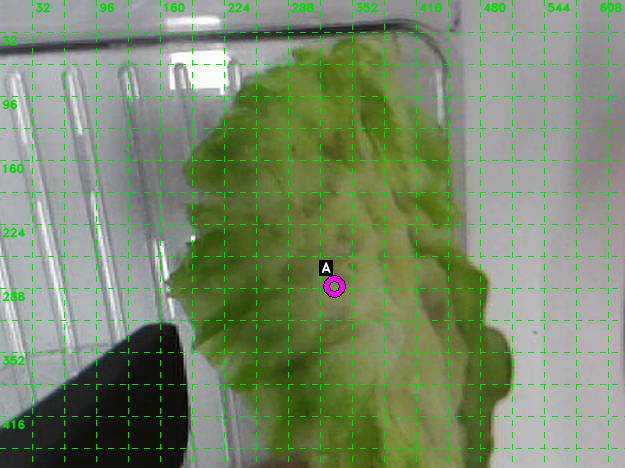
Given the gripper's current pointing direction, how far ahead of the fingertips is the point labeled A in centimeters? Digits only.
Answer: 4
